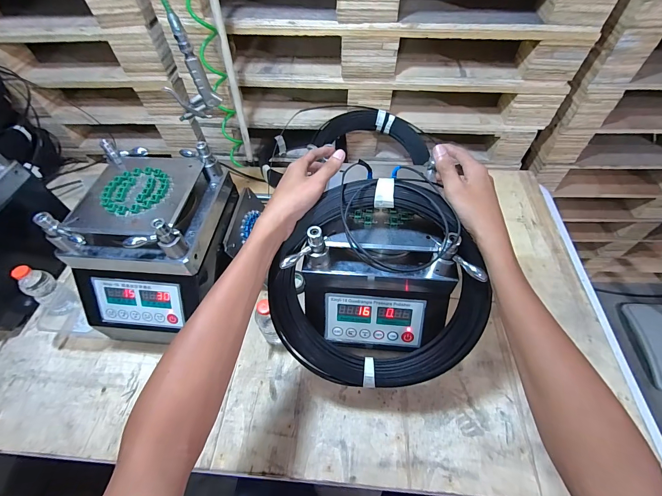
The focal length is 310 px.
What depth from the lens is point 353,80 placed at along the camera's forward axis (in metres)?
0.81

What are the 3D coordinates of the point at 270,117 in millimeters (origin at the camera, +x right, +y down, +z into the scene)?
(-184, -399, 935)

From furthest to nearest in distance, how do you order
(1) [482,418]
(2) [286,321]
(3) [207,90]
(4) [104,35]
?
(4) [104,35], (3) [207,90], (1) [482,418], (2) [286,321]

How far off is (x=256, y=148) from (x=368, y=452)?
0.93 meters

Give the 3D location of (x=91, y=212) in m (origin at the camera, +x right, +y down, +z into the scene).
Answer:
(-0.371, -0.055, 0.478)

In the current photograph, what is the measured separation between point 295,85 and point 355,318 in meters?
0.66

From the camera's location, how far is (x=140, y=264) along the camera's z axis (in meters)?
0.47

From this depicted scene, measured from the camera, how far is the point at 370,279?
579 millimetres

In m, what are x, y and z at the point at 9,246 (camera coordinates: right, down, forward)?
(-0.721, -0.004, 0.691)

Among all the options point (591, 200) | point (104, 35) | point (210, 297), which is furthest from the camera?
point (591, 200)

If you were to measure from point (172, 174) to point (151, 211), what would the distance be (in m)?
0.09

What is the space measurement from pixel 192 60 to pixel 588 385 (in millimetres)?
720

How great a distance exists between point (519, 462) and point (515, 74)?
0.84m

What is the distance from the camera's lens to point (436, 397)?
0.55m

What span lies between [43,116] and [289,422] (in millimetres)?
1181

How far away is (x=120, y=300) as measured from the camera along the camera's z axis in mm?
529

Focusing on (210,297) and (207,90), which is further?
(207,90)

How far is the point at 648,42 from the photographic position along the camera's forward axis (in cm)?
68.4

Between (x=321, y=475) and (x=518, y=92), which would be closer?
(x=321, y=475)

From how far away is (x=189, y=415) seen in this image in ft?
0.95

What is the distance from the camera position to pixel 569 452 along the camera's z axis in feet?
0.91

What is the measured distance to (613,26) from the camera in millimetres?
694

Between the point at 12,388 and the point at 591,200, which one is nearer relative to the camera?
the point at 12,388
